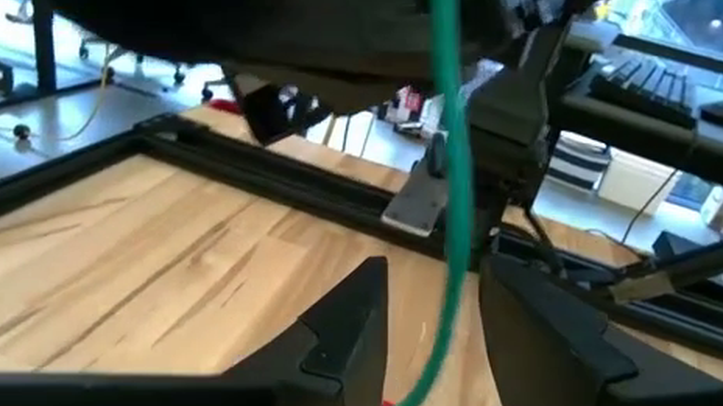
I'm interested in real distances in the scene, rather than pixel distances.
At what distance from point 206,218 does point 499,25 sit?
1.297 feet

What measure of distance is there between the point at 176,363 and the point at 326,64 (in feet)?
0.893

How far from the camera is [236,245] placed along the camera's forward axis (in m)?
0.450

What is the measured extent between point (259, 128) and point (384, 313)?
146 millimetres

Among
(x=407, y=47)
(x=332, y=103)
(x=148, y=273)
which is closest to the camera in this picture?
(x=407, y=47)

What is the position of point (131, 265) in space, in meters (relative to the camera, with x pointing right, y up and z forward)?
(-0.179, -0.048, 0.398)

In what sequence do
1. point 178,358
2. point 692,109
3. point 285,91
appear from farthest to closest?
point 692,109, point 178,358, point 285,91

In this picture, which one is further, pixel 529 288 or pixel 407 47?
pixel 407 47

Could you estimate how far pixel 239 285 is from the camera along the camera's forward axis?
0.405m

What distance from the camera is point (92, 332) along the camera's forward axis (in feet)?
1.093

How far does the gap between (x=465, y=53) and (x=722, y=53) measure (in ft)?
11.432

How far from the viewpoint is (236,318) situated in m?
0.373

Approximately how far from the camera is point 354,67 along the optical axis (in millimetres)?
122

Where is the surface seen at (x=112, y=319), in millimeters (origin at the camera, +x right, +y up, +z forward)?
(-168, -79, 346)

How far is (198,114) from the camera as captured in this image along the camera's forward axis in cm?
66.6

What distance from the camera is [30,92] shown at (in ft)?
8.637

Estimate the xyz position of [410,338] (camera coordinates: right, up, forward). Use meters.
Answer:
(0.038, -0.105, 0.392)

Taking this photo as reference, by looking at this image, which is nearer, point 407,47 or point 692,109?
point 407,47

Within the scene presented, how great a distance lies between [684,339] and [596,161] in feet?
8.654

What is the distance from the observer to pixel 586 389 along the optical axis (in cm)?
5.8

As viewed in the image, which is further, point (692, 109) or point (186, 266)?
point (692, 109)

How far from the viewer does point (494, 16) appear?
13.1cm

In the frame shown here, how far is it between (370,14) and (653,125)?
743mm
